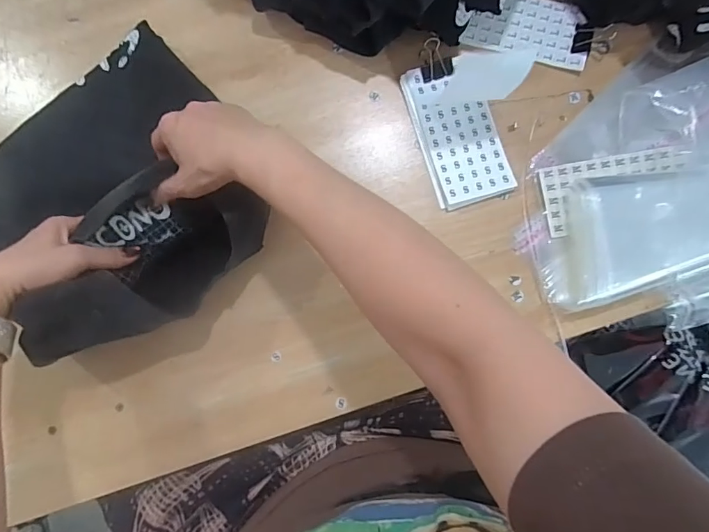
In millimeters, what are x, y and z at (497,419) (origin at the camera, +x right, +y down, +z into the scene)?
(64, 68, 209)

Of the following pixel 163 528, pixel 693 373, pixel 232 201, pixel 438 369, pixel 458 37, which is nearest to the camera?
pixel 438 369

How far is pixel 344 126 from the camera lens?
45.8cm

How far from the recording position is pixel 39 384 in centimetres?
42.7

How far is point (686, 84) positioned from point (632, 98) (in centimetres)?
4.2

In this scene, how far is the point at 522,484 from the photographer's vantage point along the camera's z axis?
0.634 ft

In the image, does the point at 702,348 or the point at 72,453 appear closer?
the point at 72,453

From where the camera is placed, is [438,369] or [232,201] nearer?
[438,369]

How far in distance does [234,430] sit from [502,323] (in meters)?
0.313

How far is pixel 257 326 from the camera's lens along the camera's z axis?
442mm

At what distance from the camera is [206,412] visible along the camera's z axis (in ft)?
1.436

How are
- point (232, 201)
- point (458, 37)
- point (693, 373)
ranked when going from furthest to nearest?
point (693, 373)
point (458, 37)
point (232, 201)

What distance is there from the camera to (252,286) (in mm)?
442

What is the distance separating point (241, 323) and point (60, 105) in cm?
28.4

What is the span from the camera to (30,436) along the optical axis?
0.427 meters

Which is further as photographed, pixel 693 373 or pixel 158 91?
pixel 693 373

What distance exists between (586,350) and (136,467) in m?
1.054

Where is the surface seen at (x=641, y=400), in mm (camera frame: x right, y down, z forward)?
(678, 317, 1121)

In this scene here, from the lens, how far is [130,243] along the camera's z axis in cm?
39.9

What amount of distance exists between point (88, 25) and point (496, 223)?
0.463 meters

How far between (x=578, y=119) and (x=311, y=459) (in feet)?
1.344

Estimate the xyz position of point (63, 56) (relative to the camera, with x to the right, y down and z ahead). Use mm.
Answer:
(-300, -216, 458)

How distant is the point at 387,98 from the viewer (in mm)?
458
